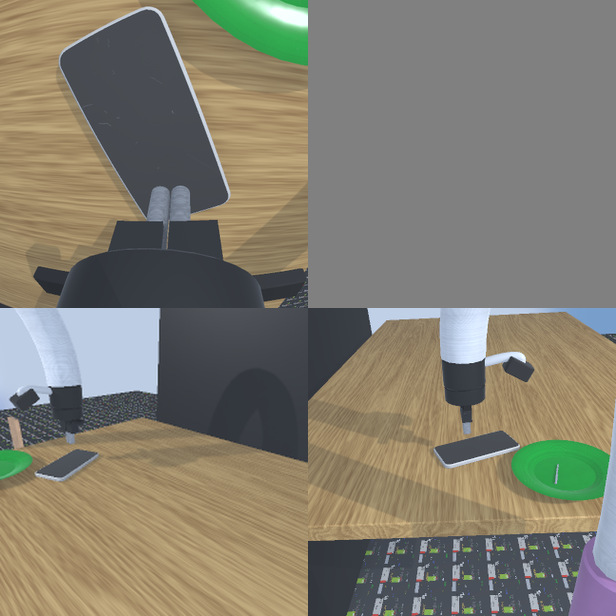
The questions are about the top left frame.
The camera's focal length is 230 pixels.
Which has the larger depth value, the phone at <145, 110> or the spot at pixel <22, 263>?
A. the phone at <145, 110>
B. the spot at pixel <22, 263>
B. the spot at pixel <22, 263>
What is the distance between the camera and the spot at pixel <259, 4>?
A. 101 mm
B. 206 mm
A. 101 mm
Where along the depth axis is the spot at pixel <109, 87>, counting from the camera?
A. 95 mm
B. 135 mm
B. 135 mm
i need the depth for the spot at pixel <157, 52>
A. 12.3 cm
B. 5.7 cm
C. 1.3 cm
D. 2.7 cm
A. 12.3 cm
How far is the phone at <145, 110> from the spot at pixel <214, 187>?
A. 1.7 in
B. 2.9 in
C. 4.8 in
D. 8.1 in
B. 2.9 in
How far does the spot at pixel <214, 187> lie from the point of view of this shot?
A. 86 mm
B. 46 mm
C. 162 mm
C. 162 mm
